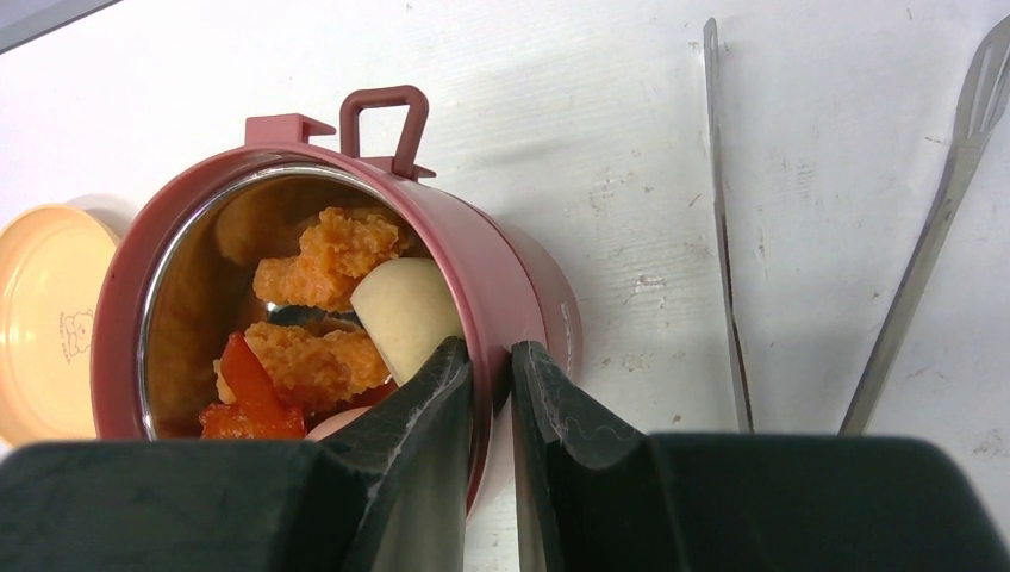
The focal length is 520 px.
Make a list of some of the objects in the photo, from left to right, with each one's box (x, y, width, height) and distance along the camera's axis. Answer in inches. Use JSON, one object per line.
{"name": "yellow plastic lid", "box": [0, 205, 118, 242], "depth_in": 16.9}
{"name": "orange fried chicken piece", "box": [218, 322, 171, 93], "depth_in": 7.2}
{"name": "orange fried chicken piece", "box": [254, 207, 157, 105], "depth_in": 6.9}
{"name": "metal slotted spatula", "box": [840, 17, 170, 418], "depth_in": 9.1}

